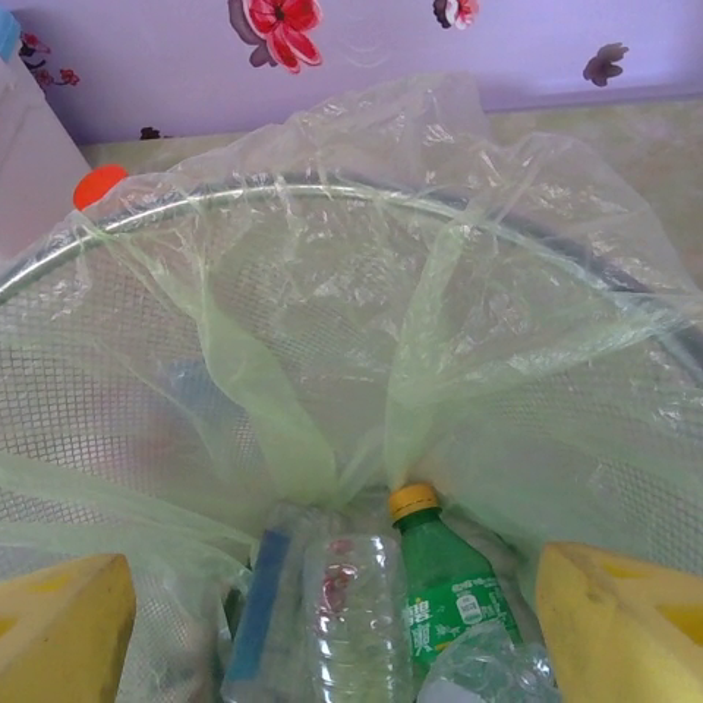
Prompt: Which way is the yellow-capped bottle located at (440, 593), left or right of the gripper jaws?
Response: The yellow-capped bottle located at (440, 593)? right.

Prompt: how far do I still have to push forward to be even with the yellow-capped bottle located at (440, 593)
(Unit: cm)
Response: Approx. 15.8 cm.

